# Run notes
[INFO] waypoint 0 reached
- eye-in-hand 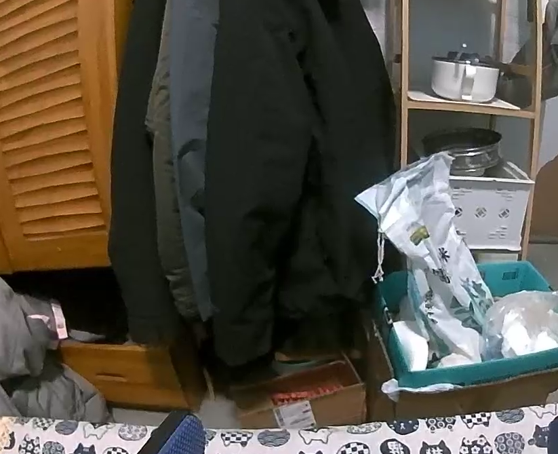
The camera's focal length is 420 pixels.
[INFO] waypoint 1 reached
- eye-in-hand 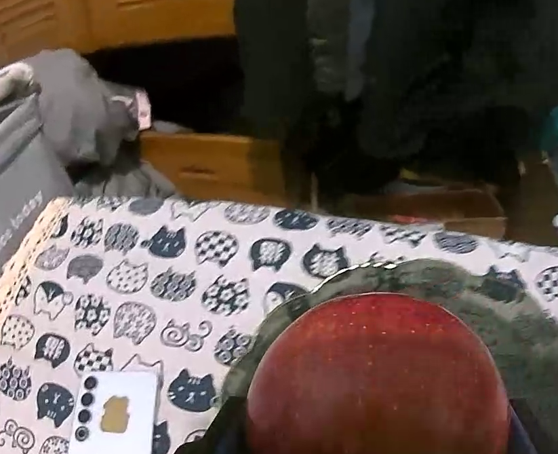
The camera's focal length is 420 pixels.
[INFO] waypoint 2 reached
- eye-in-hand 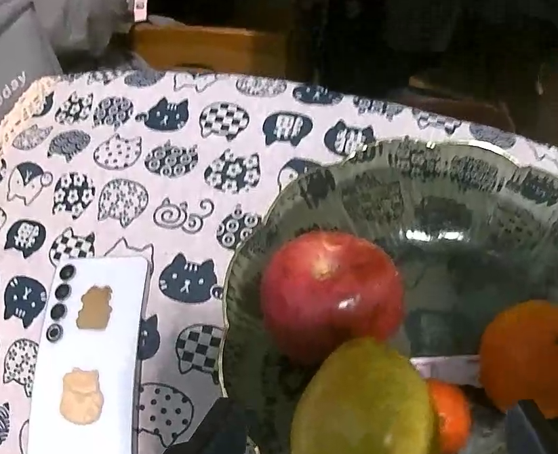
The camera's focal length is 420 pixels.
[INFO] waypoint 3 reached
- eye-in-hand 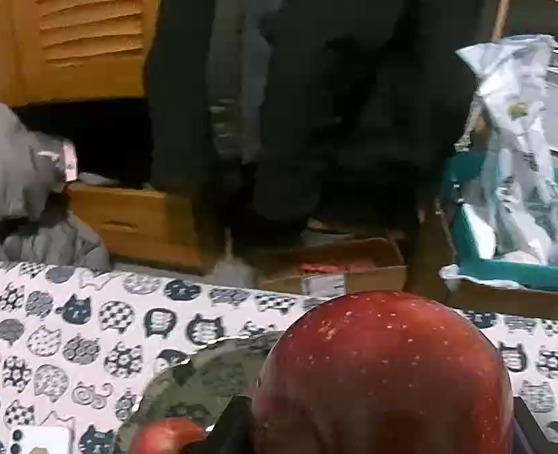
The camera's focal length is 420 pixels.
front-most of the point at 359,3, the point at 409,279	the point at 359,3
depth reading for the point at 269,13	48.4 cm
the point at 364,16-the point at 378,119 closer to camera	the point at 364,16
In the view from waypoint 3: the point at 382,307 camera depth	8.8 cm
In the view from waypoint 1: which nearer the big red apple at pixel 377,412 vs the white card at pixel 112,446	the big red apple
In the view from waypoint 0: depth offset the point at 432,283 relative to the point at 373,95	-14.3 cm
